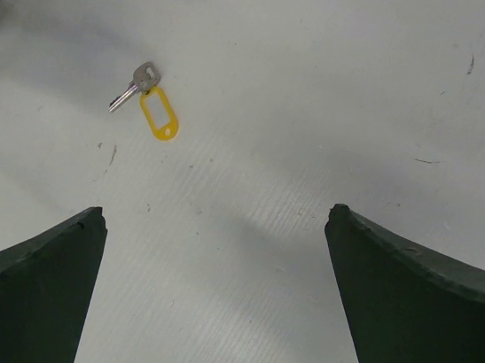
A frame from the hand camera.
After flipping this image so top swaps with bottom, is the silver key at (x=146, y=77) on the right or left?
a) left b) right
a)
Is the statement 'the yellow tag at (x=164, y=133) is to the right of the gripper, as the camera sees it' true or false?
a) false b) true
a)
